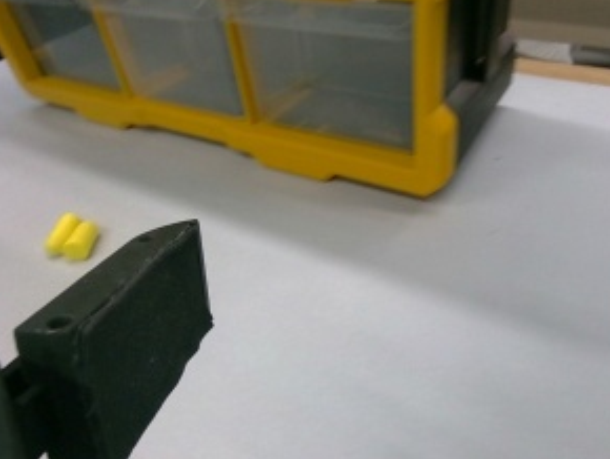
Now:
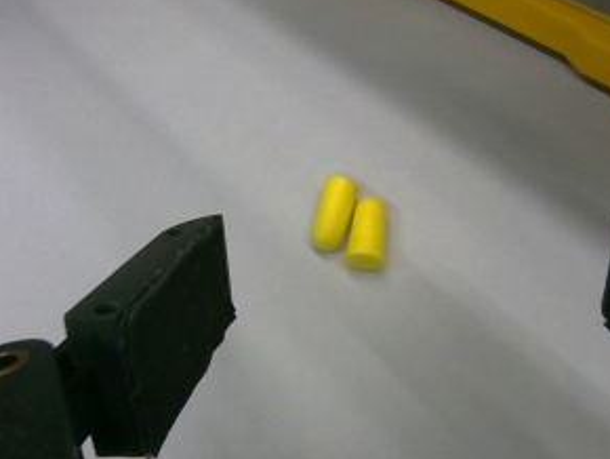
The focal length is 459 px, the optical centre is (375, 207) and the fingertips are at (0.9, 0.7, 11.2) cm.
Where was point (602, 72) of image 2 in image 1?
[241, 145]
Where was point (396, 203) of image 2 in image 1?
[109, 226]
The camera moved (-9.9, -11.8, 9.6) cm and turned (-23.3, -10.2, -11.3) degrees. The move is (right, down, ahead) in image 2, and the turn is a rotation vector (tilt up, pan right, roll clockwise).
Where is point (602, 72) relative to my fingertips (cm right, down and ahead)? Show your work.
Match in image 1: (241, 145)
Lens distortion: small
With the camera's turn undone = (241, 145) rotated by (23.3, 10.2, 11.3) degrees = (349, -83)
Shift in x = 349 - 602 = -253 px
Pixels from centre = 349 - 375 = -26 px
Depth = (focal length · move right - pixels from centre · move ahead) / shift = (459 · (-9.9) - (-26) · 9.6) / (-253) = (-4544.1 - (-249.6)) / (-253) = -4294.5 / (-253) = 17.0 cm
Right of the camera = (x - centre x) · depth / focal length = (602 - 375) · 17.0 / 459 = 8.4 cm
Down from the camera = (y - centre y) · depth / focal length = (72 - 207) · 17.0 / 459 = -5.0 cm
From the fingertips = (right, down, depth) - fingertips = (8.4, -5.0, 17.0) - (0.9, 0.7, 11.2) = (7.5, -5.7, 5.8) cm
Would closing now pinch that exact spot? no
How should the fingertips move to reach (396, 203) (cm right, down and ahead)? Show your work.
Match in image 1: (109, 226)
Lens distortion: small
With the camera's turn undone = (109, 226) rotated by (23.3, 10.2, 11.3) degrees = (211, -8)
Shift in y = -8 - 203 = -211 px
Pixels from centre = -8 - 207 = -215 px
Depth = (focal length · move down - pixels from centre · move ahead) / shift = (459 · (-11.8) - (-215) · 9.6) / (-211) = (-5416.2 - (-2064)) / (-211) = -3352.2 / (-211) = 15.9 cm
Right of the camera = (x - centre x) · depth / focal length = (396 - 375) · 15.9 / 459 = 0.7 cm
Down from the camera = (y - centre y) · depth / focal length = (203 - 207) · 15.9 / 459 = -0.1 cm
From the fingertips = (right, down, depth) - fingertips = (0.7, -0.1, 15.9) - (0.9, 0.7, 11.2) = (-0.2, -0.8, 4.7) cm
Would closing now pinch that exact spot? no
